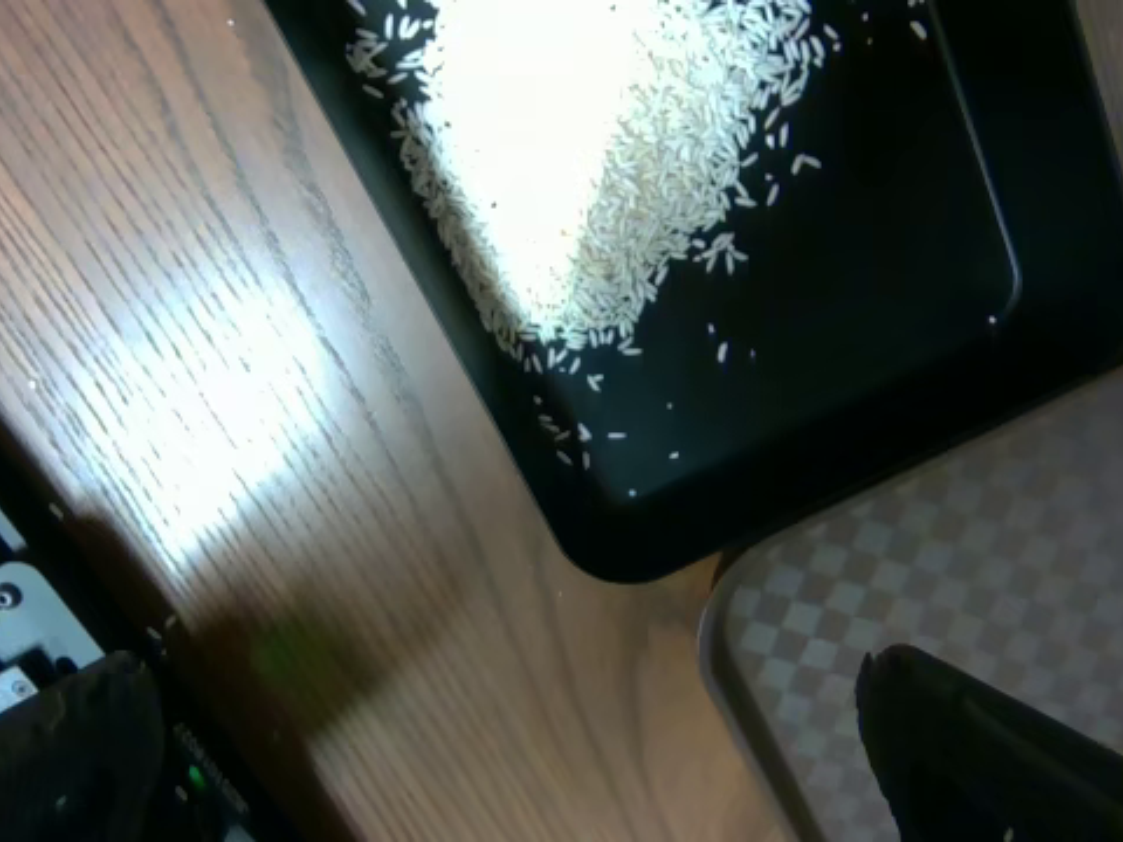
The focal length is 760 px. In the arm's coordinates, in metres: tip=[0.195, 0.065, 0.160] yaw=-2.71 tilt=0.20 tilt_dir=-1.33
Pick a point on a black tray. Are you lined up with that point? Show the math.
Black tray: pixel (932, 300)
Spot straight below the gripper: (483, 407)
Gap right in the image: about 0.149 m
Gap up in the image: about 0.035 m
Image right, in the arm's axes = (cos(yaw), sin(yaw)) = (cos(-2.71), sin(-2.71)) = (-0.908, -0.418)
Image up, in the arm's axes = (-sin(yaw), cos(yaw)) = (0.418, -0.908)
Move = gap right * image right + gap up * image up = 0.149 * (-0.908, -0.418) + 0.035 * (0.418, -0.908) = (-0.121, -0.094) m
Goal = tip + move = (0.195, 0.065) + (-0.121, -0.094) = (0.074, -0.029) m
Distance to move = sqrt((-0.121)^2 + (-0.094)^2) = 0.153 m
Lined up (within 0.02 m)? 0.153 >= 0.02, so no
